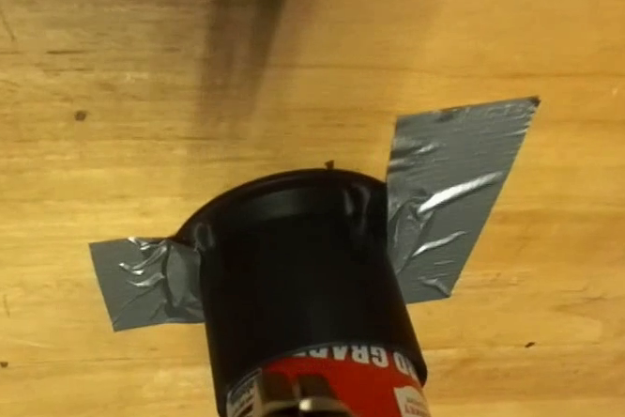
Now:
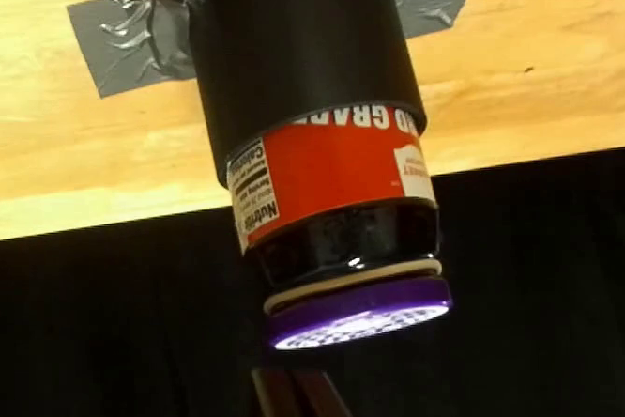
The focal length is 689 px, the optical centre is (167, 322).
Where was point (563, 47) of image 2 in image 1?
[561, 326]
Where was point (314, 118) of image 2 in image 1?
[313, 352]
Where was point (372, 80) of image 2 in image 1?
[368, 324]
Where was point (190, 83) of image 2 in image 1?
[200, 325]
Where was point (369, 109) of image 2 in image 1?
[367, 348]
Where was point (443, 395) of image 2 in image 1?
out of view
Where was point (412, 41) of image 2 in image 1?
[412, 306]
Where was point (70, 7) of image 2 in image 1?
[92, 245]
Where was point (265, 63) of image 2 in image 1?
[266, 301]
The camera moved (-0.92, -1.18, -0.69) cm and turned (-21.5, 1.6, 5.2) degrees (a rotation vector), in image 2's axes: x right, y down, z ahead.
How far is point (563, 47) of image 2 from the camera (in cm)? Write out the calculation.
Same point in image 1: (561, 326)
Lens distortion: small
Corrected for the turn = (561, 326) rotated by (21.5, -1.6, -5.2) degrees = (553, 19)
Shift in y = 19 - 47 = -28 px
Pixels from centre = 19 - 322 = -303 px
Depth = (focal length * move down - pixels from centre * move ahead) / shift = (689 * (-1.18) - (-303) * (-0.69)) / (-28) = (-813.02 - 209.07) / (-28) = -1022.09 / (-28) = 36.5 cm
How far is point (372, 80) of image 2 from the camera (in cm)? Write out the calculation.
Same point in image 1: (368, 324)
Lens distortion: small
Corrected for the turn = (368, 324) rotated by (21.5, -1.6, -5.2) degrees = (349, 35)
Shift in y = 35 - 80 = -45 px
Pixels from centre = 35 - 322 = -287 px
Depth = (focal length * move down - pixels from centre * move ahead) / shift = (689 * (-1.18) - (-287) * (-0.69)) / (-45) = (-813.02 - 198.03) / (-45) = -1011.05 / (-45) = 22.5 cm
